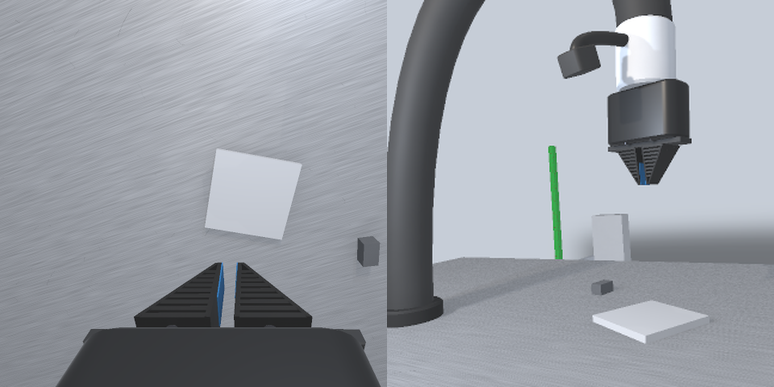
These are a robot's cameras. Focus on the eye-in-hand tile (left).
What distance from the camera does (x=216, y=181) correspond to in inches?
10.92

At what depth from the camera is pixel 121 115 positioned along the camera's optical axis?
28.2cm

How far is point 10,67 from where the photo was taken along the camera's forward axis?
288 millimetres

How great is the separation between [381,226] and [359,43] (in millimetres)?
211

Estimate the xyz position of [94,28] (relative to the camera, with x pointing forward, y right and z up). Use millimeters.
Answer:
(259, -90, 160)

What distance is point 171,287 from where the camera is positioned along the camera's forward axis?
1.142ft

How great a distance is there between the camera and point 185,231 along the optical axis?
1.033ft

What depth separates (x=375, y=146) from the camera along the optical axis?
0.237 meters

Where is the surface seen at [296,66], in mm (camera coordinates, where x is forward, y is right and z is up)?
(230, 107, 129)

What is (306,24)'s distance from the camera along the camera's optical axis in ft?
0.712

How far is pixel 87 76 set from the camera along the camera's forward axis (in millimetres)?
276

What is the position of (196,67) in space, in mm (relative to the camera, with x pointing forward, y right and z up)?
(251, 8, 128)

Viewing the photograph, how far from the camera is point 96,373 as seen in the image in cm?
7.3
